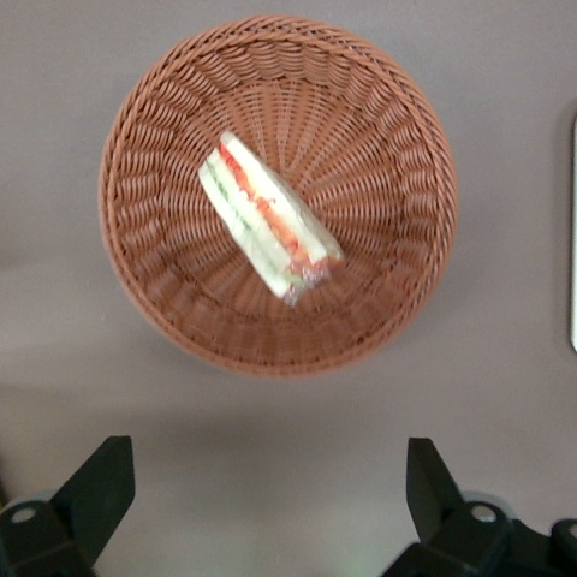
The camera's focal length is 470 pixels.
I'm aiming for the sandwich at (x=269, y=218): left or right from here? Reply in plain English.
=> For the sandwich at (x=269, y=218), it's left.
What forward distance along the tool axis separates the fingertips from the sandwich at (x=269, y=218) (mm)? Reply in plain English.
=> It's 191 mm.
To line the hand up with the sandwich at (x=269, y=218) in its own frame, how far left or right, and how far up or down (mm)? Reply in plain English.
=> Go 15 mm left and 78 mm up.
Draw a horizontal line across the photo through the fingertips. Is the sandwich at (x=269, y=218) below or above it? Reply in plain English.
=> In the photo, the sandwich at (x=269, y=218) is above the fingertips.
